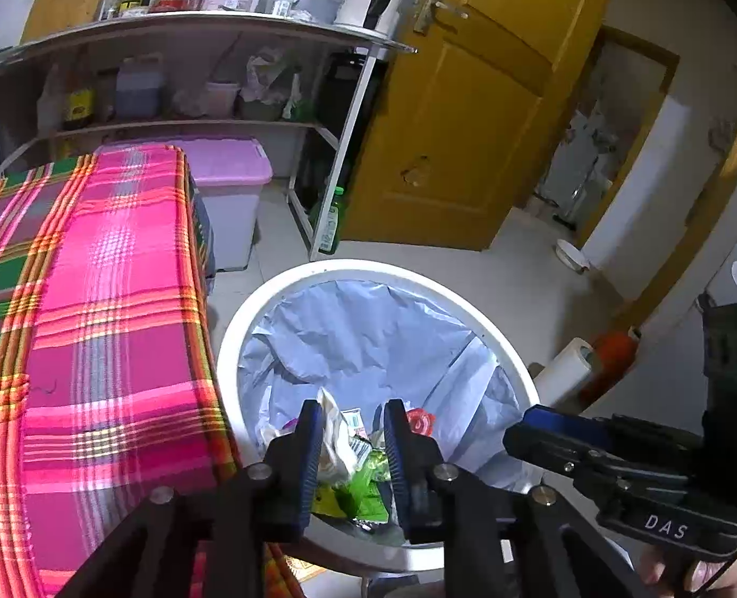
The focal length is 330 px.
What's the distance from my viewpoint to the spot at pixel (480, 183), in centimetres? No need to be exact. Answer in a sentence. From the lens, the spot at pixel (480, 183) is about 126 centimetres away.
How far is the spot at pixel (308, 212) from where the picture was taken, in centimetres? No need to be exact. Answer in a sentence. The camera is separated from the spot at pixel (308, 212) by 117 centimetres.
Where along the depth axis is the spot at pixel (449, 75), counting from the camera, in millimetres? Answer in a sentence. Relative to the camera, the spot at pixel (449, 75) sits at a depth of 862 millimetres.
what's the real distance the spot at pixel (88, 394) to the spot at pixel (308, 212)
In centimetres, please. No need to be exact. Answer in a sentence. As the crow flies, the spot at pixel (88, 394) to the spot at pixel (308, 212) is 113 centimetres.
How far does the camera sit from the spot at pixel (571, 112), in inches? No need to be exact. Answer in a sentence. The camera sees the spot at pixel (571, 112) at a depth of 83 inches.
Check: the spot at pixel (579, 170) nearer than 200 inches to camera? yes
